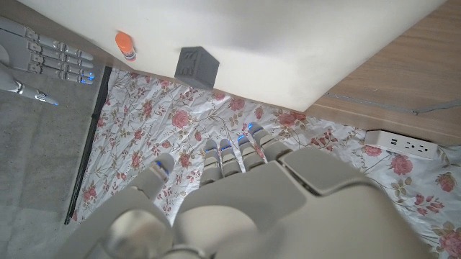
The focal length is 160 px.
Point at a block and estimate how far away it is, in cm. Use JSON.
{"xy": [197, 64], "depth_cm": 27.8}
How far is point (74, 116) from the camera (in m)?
0.873
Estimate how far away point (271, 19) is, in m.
0.162
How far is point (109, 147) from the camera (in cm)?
87.4
